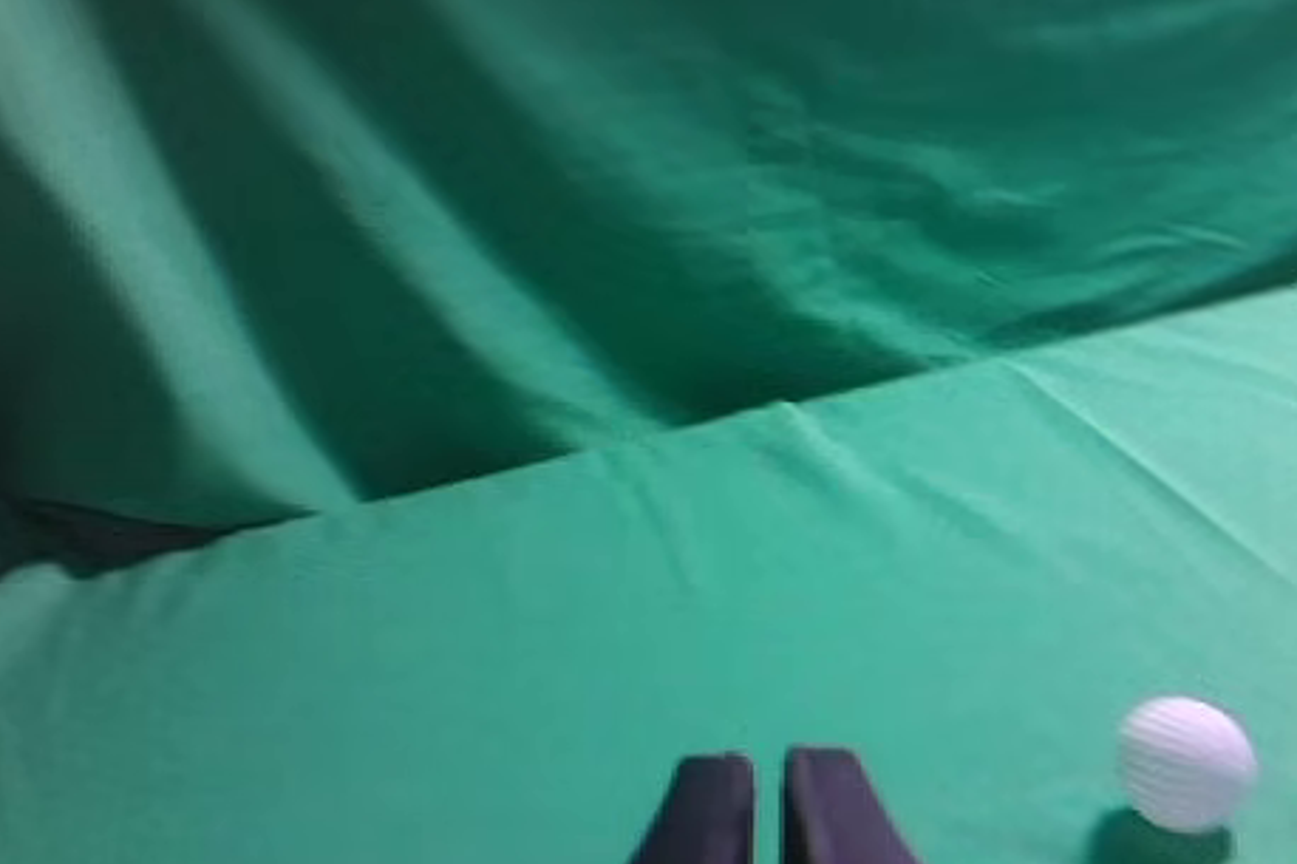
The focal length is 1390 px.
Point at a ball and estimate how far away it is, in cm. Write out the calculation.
Pixel: (1185, 752)
Endpoints: (1122, 764), (1255, 764)
Size in the image = 1255 − 1122 = 133 px
Real size ≈ 3.8 cm
Distance from the camera = focal length × real size ÷ size in the image = 1390 × 3.8 ÷ 133 = 39.7 cm
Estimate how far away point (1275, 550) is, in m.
0.58
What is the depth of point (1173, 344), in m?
0.79
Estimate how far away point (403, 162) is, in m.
0.72
